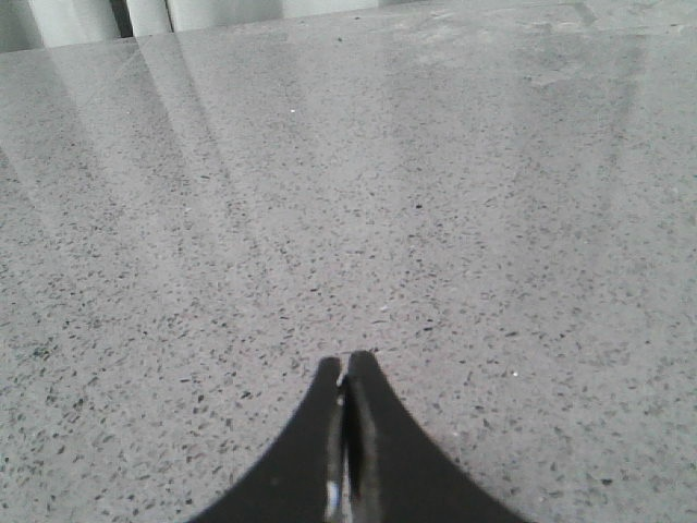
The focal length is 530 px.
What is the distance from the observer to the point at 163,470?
157 millimetres

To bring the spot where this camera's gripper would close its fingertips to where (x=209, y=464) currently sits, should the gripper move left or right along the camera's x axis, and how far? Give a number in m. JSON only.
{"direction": "left", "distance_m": 0.042}

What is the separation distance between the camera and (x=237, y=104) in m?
0.397

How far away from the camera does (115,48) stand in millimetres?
567

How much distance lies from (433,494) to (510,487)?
89 millimetres

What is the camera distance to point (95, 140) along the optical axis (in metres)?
0.370

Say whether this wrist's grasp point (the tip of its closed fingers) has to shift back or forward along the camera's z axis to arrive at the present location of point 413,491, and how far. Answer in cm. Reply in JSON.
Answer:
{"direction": "back", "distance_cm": 5.0}

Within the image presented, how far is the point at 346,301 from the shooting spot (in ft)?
0.681

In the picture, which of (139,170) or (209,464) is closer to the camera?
(209,464)

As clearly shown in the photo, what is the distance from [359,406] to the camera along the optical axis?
89 mm

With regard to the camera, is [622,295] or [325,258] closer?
[622,295]

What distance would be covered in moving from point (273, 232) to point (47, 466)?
129mm

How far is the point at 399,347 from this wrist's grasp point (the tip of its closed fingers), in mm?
71

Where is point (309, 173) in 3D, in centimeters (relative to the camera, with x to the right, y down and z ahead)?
(-1.9, -4.2, 29.7)

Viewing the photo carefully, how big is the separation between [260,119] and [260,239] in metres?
0.147

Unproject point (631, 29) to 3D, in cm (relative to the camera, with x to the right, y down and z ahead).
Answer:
(22.9, -17.5, 43.3)

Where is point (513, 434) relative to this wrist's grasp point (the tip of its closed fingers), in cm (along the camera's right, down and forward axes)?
(4.5, 2.1, 3.7)

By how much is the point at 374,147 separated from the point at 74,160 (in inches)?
7.58

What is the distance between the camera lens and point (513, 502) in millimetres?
138

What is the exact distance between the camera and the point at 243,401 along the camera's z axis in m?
0.174

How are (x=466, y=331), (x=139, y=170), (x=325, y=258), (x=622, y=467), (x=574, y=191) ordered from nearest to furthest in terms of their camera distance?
(x=622, y=467) < (x=466, y=331) < (x=325, y=258) < (x=574, y=191) < (x=139, y=170)

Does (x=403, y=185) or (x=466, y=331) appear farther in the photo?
(x=403, y=185)

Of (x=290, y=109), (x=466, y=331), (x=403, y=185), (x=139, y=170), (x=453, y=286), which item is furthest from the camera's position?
(x=290, y=109)

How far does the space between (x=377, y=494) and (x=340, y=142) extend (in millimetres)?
276

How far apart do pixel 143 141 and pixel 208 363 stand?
8.75 inches

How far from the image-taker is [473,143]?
0.998ft

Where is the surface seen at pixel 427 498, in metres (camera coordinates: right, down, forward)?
(0.010, 0.030, 0.064)
